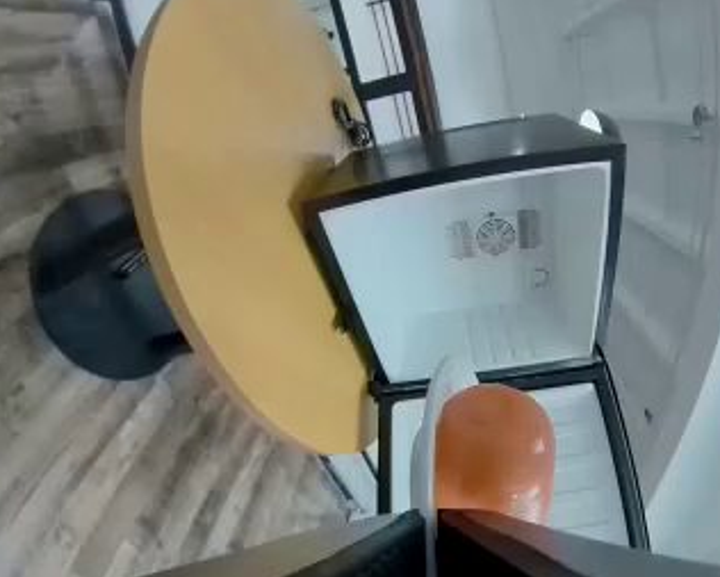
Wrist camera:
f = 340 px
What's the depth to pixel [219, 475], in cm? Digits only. 115.1
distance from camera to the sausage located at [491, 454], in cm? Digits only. 10.5
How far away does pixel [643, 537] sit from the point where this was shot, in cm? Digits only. 32.2
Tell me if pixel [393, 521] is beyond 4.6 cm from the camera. yes
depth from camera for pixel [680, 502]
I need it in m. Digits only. 1.628
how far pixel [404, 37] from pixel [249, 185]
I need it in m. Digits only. 0.885
